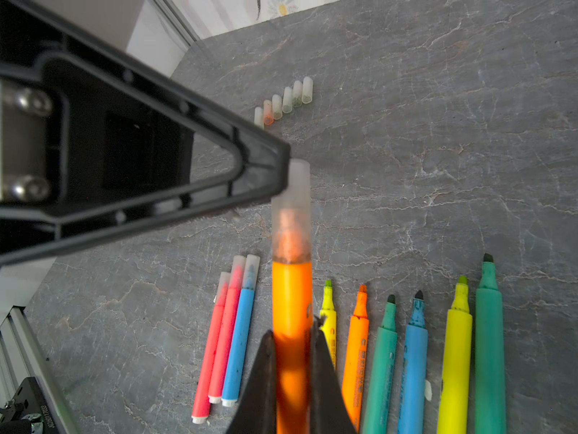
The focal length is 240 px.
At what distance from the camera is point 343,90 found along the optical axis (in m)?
0.330

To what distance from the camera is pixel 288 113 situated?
365 mm

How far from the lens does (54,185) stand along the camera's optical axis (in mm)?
73

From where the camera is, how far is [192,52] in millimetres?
632

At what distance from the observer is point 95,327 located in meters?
0.380

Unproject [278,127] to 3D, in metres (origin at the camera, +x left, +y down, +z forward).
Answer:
(0.015, -0.126, 0.362)

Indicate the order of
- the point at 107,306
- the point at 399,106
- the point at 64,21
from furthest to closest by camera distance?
the point at 107,306
the point at 399,106
the point at 64,21

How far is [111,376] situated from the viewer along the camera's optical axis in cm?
32.8

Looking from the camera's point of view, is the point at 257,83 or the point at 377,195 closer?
the point at 377,195

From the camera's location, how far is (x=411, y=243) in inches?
8.66

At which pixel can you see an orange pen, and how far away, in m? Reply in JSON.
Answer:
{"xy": [292, 297], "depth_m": 0.087}

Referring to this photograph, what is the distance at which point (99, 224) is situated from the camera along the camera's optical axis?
0.241ft

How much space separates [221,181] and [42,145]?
52 mm

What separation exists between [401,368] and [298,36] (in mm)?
485

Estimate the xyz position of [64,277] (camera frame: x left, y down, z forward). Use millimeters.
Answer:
(430, 108, 478)

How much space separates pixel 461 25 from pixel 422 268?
28.1 cm

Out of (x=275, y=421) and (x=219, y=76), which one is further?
(x=219, y=76)

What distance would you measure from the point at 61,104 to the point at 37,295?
2.105 feet
